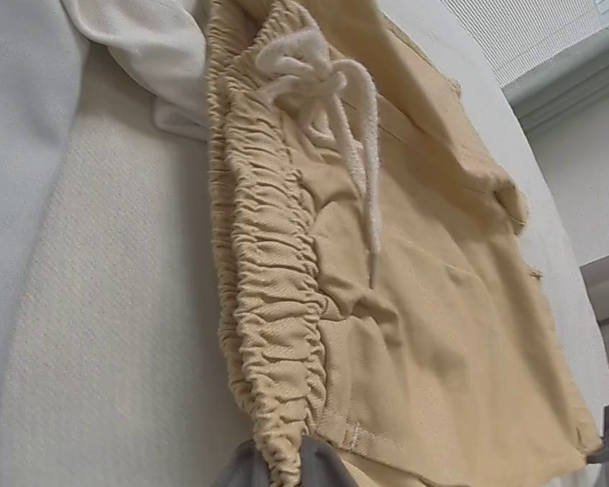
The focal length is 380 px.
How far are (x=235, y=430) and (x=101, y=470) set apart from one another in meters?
0.043

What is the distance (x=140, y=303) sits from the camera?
0.104 meters

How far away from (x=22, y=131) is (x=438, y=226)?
0.229 meters

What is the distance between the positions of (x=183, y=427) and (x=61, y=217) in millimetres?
71

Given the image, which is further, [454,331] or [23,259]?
[454,331]

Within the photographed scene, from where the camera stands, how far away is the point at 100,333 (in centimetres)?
9.2

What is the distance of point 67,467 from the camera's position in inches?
2.82

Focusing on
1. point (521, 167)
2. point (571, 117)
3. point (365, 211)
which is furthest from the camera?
point (571, 117)

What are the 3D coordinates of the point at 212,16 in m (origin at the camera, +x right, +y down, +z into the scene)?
(-0.035, -0.089, 0.131)

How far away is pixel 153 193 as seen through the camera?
0.122 m

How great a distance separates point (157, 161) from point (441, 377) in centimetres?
16.6

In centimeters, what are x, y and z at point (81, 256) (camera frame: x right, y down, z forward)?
(-6.4, 0.4, 9.7)

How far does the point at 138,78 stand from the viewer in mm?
118

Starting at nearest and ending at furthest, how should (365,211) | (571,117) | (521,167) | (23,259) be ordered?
(23,259)
(365,211)
(521,167)
(571,117)

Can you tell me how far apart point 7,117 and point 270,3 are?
0.108 metres

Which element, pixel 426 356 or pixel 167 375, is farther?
pixel 426 356

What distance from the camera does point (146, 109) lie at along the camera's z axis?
132 millimetres

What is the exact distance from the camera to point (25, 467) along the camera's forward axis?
0.212 ft

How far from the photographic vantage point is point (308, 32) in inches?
5.10

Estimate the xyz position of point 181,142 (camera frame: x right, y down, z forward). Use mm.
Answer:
(-47, -40, 139)

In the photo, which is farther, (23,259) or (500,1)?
(500,1)

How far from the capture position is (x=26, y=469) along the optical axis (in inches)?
2.55

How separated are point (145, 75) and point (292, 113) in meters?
0.055
